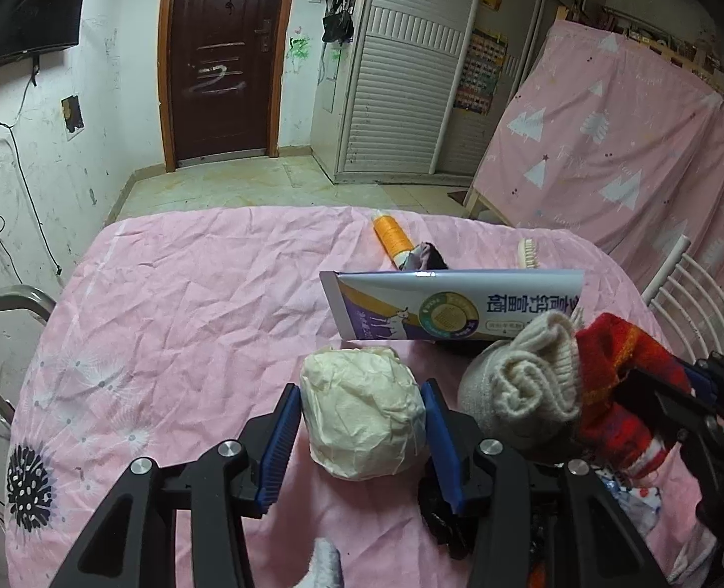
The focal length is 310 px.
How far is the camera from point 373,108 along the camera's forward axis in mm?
1646

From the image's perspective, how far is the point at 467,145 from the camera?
2108 mm

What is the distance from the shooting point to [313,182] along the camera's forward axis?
193.5cm

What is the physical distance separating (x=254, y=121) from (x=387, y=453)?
8.090 feet

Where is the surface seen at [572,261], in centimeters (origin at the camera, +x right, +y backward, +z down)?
(23.2, -28.1, -4.0)

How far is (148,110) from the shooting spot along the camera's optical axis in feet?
4.89

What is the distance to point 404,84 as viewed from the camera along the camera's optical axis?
1.57m

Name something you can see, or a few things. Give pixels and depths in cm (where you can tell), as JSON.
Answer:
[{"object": "white chair", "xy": [697, 284]}, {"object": "orange thread spool", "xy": [391, 234]}, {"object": "toothpaste tube", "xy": [457, 306], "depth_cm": 12.5}, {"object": "pink tablecloth", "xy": [182, 299], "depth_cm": 16.3}, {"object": "cream knitted sock", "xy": [527, 379], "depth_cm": 9.1}, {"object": "crumpled cream paper ball", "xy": [362, 414], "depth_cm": 10.0}]

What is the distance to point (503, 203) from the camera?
1495mm

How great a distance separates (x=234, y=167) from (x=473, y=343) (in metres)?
2.31

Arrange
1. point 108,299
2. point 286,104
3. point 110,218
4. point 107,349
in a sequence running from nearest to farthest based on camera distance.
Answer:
point 107,349
point 108,299
point 110,218
point 286,104

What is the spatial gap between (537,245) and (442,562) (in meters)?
0.29

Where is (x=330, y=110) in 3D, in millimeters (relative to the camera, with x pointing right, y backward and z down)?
(-205, -1751, -1207)

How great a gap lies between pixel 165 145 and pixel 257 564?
2502 mm

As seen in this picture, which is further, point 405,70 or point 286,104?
point 286,104

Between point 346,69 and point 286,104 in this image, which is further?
point 286,104

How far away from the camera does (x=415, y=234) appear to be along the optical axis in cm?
24.9

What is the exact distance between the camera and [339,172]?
1.92m
